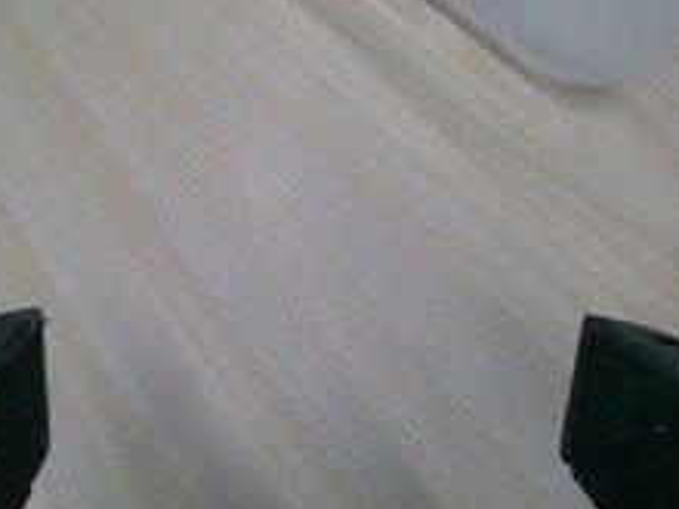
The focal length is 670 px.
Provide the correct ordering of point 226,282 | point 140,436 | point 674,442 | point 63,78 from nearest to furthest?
point 674,442 → point 140,436 → point 226,282 → point 63,78

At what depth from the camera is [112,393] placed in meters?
0.14

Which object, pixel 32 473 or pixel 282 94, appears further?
pixel 282 94

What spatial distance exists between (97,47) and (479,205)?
116 mm

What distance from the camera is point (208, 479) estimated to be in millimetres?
130

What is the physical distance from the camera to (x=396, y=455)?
13.7 centimetres

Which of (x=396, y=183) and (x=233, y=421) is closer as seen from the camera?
(x=233, y=421)

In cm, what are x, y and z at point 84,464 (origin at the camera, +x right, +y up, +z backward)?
(-5.2, -4.3, -12.9)

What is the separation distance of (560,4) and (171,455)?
0.17 meters

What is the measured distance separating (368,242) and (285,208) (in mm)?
22

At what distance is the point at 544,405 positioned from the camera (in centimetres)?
14.6

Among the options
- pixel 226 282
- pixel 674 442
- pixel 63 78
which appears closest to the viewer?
pixel 674 442

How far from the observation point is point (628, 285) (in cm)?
16.4

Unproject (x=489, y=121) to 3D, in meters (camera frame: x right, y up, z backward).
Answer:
(0.038, 0.034, -0.186)

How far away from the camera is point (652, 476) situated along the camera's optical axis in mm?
85

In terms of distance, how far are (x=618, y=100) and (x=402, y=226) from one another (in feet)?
0.24

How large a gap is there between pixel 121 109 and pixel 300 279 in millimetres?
71

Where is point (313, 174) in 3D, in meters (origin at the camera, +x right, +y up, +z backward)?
(-0.007, 0.020, -0.172)

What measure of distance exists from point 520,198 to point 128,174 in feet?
0.32

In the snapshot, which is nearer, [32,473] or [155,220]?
[32,473]

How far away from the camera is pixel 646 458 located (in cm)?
8.6

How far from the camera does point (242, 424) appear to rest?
0.449 ft

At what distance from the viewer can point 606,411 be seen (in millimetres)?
94
